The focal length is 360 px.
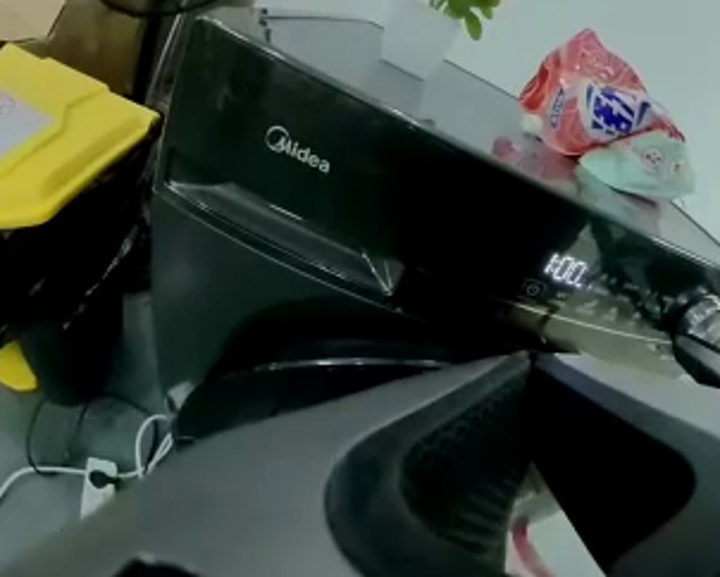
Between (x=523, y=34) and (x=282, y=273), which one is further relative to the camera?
(x=523, y=34)

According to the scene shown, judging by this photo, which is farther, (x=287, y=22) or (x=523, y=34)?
(x=523, y=34)

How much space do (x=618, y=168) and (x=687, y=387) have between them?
32.0cm

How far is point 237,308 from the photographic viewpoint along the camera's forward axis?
1.046 ft

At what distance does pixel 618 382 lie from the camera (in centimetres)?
7.6

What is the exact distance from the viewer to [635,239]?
0.215 m

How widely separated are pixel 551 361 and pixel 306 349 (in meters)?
0.226

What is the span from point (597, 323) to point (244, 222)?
28.8cm

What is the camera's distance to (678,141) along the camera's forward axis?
23.4 cm

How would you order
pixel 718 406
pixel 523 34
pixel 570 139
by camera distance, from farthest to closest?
pixel 523 34 → pixel 570 139 → pixel 718 406

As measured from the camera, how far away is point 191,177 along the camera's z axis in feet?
0.883

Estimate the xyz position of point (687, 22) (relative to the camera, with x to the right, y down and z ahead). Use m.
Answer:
(0.854, -0.722, 0.518)

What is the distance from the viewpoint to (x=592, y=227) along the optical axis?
0.708 feet

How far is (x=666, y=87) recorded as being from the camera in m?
0.657

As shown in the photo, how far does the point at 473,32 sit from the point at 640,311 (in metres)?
0.343

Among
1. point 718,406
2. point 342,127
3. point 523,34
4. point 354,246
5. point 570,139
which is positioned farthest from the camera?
point 523,34

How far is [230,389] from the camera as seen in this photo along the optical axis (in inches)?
12.51

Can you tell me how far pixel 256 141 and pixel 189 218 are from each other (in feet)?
0.285

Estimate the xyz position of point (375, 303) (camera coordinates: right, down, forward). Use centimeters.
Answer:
(1.1, 1.2, 28.5)

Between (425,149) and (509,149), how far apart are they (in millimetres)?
82

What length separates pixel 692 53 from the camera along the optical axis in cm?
56.6

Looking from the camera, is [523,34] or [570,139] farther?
[523,34]

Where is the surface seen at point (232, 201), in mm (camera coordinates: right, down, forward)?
(-93, -57, 270)
